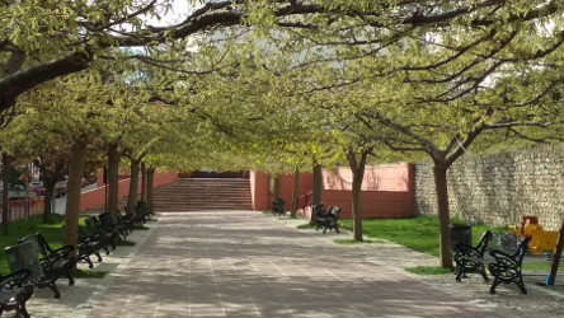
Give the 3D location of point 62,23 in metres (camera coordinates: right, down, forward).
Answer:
(-1.54, -0.95, 6.41)

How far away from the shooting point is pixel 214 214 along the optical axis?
48448 mm

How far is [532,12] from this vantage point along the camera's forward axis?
7600 millimetres

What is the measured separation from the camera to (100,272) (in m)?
16.4

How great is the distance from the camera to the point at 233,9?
25.4 ft

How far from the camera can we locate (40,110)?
47.1ft

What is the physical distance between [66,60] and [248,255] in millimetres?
13862

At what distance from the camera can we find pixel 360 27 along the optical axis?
786 centimetres

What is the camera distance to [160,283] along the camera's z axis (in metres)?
15.1

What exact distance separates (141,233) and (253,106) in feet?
52.2

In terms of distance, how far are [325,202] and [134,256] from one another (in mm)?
24038

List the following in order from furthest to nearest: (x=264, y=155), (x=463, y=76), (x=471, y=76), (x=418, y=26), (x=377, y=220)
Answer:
(x=377, y=220), (x=264, y=155), (x=463, y=76), (x=471, y=76), (x=418, y=26)

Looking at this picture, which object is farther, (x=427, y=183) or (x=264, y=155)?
(x=427, y=183)

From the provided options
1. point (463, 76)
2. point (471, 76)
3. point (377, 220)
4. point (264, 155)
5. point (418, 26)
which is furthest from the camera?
point (377, 220)

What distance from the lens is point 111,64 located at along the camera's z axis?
9238 millimetres

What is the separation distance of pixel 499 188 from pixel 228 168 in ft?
53.7

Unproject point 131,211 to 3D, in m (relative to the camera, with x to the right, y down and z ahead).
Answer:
(-4.66, 1.63, 28.40)

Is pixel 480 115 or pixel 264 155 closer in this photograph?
pixel 480 115

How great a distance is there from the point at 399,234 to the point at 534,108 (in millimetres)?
15599

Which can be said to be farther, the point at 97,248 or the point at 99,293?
the point at 97,248

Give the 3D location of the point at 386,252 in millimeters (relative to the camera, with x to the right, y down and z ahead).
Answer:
(2544, 2263, 22190)

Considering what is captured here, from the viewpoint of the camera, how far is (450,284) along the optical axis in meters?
15.1

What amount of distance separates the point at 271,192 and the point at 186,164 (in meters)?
20.6
